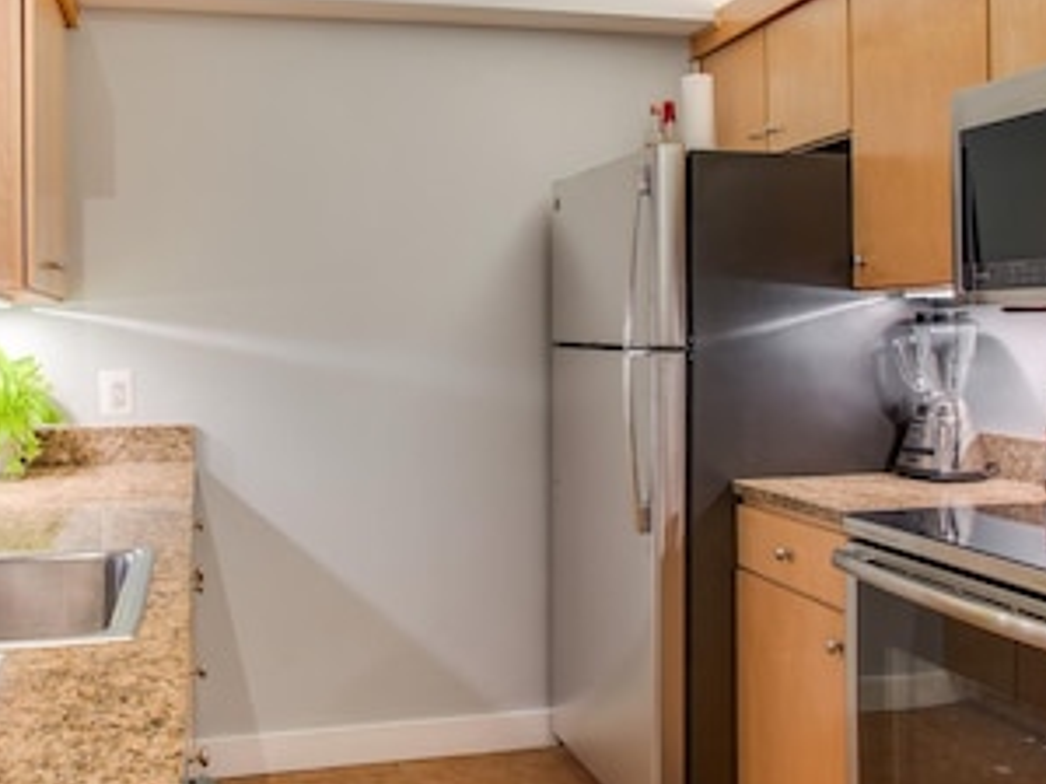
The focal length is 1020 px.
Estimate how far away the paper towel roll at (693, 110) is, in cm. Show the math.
Opposite edges: (694, 72), (697, 149)
Physical size ≈ 21.7 cm
Apparent size = sqrt((697 - 694)^2 + (149 - 72)^2) = 77 px
Depth = focal length * physical size / apparent size = 1020 * 21.7 / 77 = 287.5 cm
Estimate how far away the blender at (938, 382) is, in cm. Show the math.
Opposite edges: (933, 305), (933, 480)
Physical size ≈ 39.8 cm
Apparent size = 480 - 305 = 175 px
Depth = focal length * physical size / apparent size = 1020 * 39.8 / 175 = 232.0 cm
